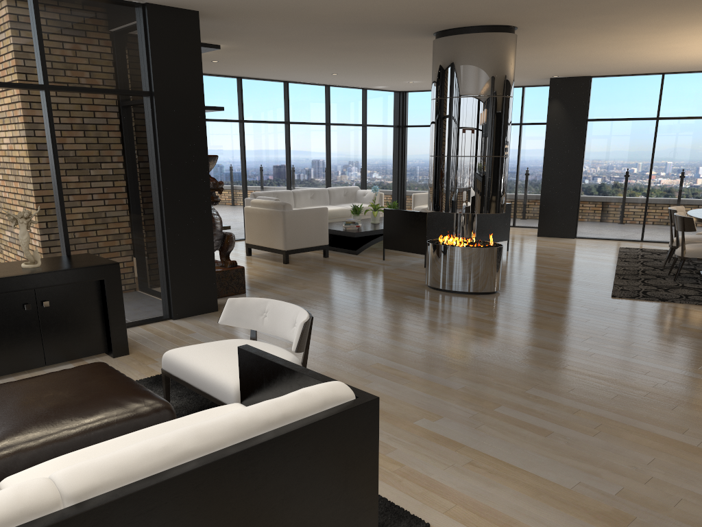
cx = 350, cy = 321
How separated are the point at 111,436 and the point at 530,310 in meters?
4.52

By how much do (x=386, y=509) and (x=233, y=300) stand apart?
5.57 feet

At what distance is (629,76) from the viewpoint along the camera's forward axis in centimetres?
1001

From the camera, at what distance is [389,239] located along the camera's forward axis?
28.4ft

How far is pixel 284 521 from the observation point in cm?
187

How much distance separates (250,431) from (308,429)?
0.61ft

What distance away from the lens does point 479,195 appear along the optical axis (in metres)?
6.42

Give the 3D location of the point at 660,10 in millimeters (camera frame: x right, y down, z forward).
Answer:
(2744, -2754, 5365)

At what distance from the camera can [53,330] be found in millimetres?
4447

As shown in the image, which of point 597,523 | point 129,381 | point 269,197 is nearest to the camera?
point 597,523

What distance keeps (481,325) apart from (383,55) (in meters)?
4.31

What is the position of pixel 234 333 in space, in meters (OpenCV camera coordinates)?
(-1.03, 0.11, 5.34)

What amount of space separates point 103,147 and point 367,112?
26.7ft

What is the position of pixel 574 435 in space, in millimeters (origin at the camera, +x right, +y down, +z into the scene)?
(1269, 645, 3431)

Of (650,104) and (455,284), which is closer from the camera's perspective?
(455,284)

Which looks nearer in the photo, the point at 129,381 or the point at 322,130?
the point at 129,381

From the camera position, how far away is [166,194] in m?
5.47

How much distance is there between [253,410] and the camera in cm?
184

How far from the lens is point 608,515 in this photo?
268 centimetres

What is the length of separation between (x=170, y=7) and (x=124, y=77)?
0.73 metres

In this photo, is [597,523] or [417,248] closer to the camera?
[597,523]

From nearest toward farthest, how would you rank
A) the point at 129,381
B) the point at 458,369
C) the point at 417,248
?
the point at 129,381
the point at 458,369
the point at 417,248

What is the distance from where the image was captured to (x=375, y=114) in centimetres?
1249
